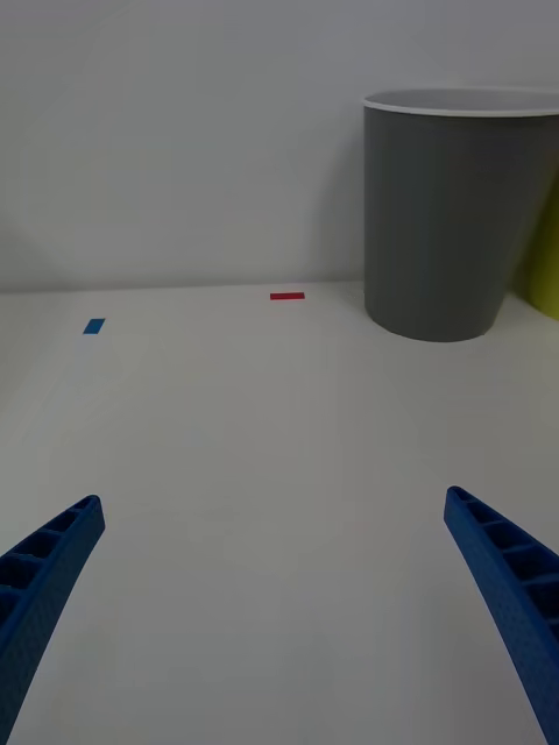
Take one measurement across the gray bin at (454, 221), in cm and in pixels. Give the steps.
Physical size ~ 27.9 cm
Opposite edges: (461, 90), (461, 340)
Apparent size = 340 - 90 = 250 px
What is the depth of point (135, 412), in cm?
42.6
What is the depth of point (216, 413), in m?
0.42
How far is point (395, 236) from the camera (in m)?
0.46
